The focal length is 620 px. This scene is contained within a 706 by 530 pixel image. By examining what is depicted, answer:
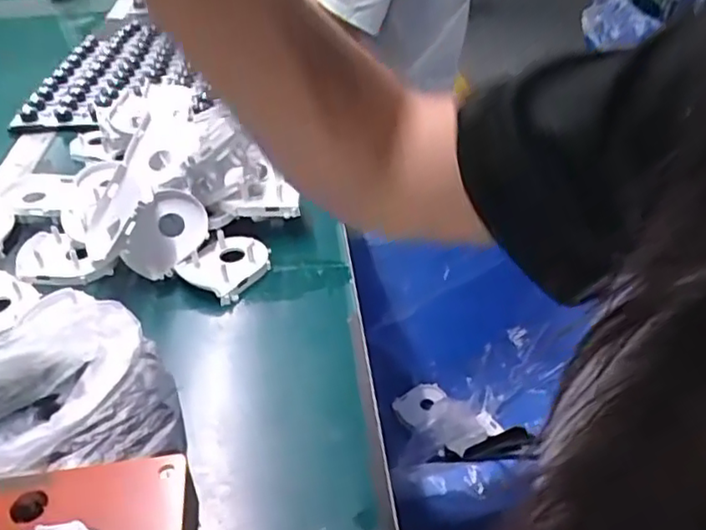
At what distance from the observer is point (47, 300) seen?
520 millimetres

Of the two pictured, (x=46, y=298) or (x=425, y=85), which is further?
(x=425, y=85)

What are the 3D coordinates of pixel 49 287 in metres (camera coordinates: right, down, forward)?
(-0.264, 0.019, 0.545)

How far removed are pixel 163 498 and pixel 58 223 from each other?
0.368m

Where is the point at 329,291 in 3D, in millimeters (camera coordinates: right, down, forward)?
(-20, 23, 545)

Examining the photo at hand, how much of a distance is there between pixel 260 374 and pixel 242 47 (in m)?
0.435

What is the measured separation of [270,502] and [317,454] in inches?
1.71

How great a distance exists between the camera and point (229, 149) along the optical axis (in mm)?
593

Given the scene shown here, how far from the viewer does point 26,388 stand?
0.441 metres

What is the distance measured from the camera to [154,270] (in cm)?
55.1

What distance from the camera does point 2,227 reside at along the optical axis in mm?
593

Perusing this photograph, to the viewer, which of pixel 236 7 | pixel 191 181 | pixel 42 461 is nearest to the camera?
pixel 42 461

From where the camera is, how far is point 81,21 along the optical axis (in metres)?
1.239

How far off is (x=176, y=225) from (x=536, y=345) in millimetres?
625

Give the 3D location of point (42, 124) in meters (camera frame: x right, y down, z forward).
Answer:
(-0.395, -0.179, 0.793)

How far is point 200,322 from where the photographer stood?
0.518 m

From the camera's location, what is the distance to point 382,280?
33.01 inches

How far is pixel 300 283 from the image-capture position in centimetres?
55.5

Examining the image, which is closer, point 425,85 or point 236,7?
point 236,7

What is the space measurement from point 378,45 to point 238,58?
0.361 m

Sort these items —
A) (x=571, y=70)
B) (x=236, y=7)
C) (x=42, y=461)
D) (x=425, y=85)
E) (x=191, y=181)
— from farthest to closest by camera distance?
1. (x=425, y=85)
2. (x=236, y=7)
3. (x=191, y=181)
4. (x=42, y=461)
5. (x=571, y=70)

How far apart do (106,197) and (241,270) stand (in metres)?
0.142

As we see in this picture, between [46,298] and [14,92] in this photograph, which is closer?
[46,298]
